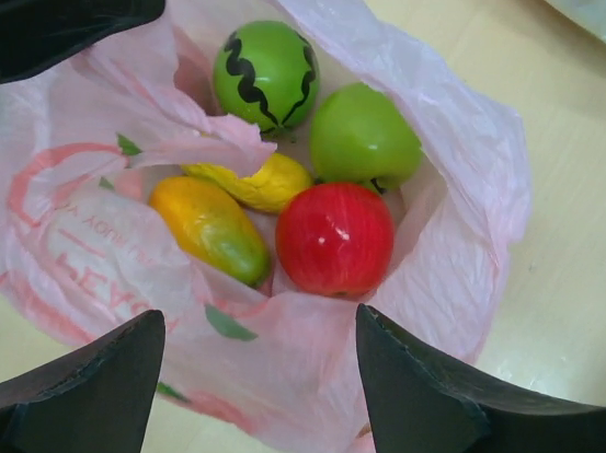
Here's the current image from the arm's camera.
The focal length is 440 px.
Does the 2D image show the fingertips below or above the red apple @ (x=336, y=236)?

below

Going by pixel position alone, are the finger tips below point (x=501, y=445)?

no

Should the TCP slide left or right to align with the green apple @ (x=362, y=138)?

right

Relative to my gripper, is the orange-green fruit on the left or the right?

left

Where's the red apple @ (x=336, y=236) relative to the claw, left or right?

right

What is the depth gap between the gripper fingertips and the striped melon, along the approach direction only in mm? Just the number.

206

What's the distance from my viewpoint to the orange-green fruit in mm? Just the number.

289

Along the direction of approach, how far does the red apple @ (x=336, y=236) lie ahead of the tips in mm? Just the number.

102

